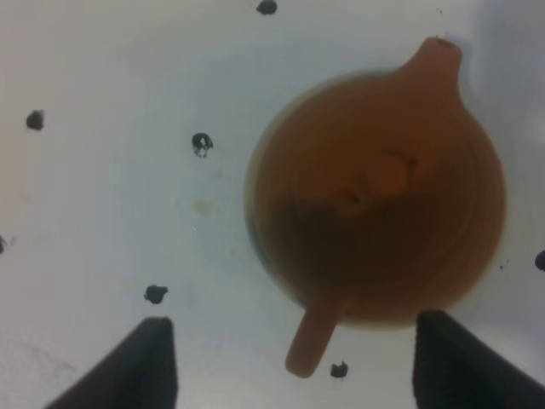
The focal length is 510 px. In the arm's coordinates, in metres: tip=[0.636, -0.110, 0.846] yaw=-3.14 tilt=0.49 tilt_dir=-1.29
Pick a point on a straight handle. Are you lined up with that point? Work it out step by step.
Straight handle: at (312, 342)
Spot straight below the gripper: (307, 312)
Gap right in the image ≈ 0.002 m
Gap up in the image ≈ -0.010 m
Image right, in the arm's axes = (cos(yaw), sin(yaw)) = (cos(-3.14), sin(-3.14)) = (-1.000, -0.002)
Image up, in the arm's axes = (-sin(yaw), cos(yaw)) = (0.002, -1.000)
Move = gap right × image right + gap up × image up = 0.002 × (-1.000, -0.002) + (-0.010) × (0.002, -1.000) = (-0.002, 0.010) m
Goal = tip + move = (0.636, -0.110) + (-0.002, 0.010) = (0.634, -0.100) m
Distance to move = √((-0.002)² + 0.010²) = 0.010 m
Lined up (within 0.02 m)? 0.010 < 0.02, so yes
